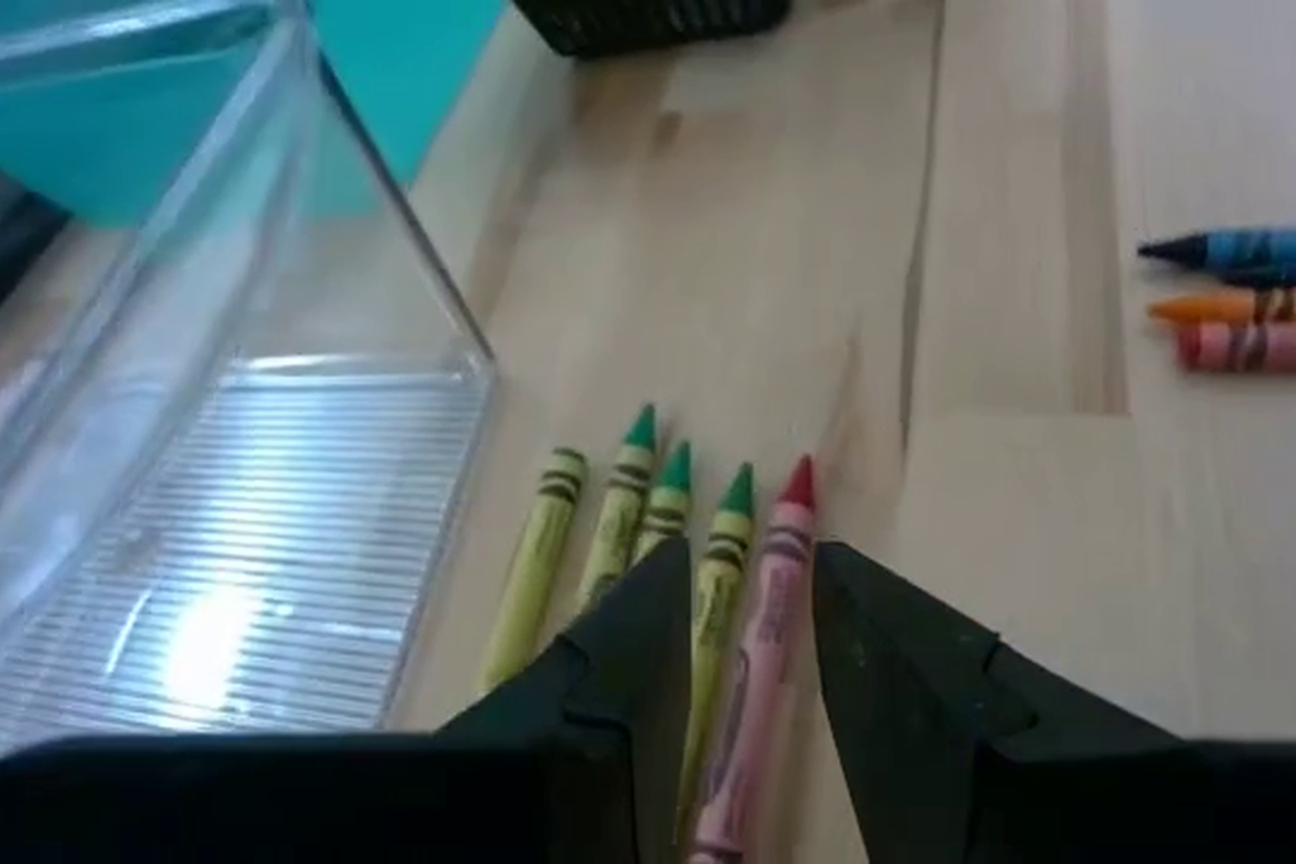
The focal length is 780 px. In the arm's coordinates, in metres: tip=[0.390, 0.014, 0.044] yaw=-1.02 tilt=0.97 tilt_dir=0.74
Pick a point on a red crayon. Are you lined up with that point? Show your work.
Red crayon: at (738, 764)
Where the gripper would land if it went straight down: (806, 680)
Offset right in the picture ≈ -0.013 m
Offset up in the picture ≈ -0.015 m
Picture right, in the arm's axes = (cos(yaw), sin(yaw)) = (cos(-1.02), sin(-1.02)) = (0.523, -0.852)
Picture up, in the arm's axes = (-sin(yaw), cos(yaw)) = (0.852, 0.523)
Move = offset right × picture right + offset up × picture up = -0.013 × (0.523, -0.852) + (-0.015) × (0.852, 0.523) = (-0.020, 0.003) m
Goal = tip + move = (0.390, 0.014) + (-0.020, 0.003) = (0.370, 0.017) m
Length of the move = √((-0.020)² + 0.003²) = 0.02022 m
Lined up (within 0.02 m)? 0.02022 ≥ 0.02, so no
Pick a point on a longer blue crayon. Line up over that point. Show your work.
Longer blue crayon: at (1239, 248)
Where the gripper would land if it went straight down: (806, 680)
Offset right in the picture ≈ 0.102 m
Offset up in the picture ≈ 0.080 m
Picture right, in the arm's axes = (cos(yaw), sin(yaw)) = (cos(-1.02), sin(-1.02)) = (0.523, -0.852)
Picture up, in the arm's axes = (-sin(yaw), cos(yaw)) = (0.852, 0.523)
Move = offset right × picture right + offset up × picture up = 0.102 × (0.523, -0.852) + 0.080 × (0.852, 0.523) = (0.122, -0.045) m
Goal = tip + move = (0.390, 0.014) + (0.122, -0.045) = (0.512, -0.031) m
Length of the move = √(0.122² + (-0.045)²) = 0.130 m
Lined up to begin with (within 0.02 m)? 0.130 ≥ 0.02, so no
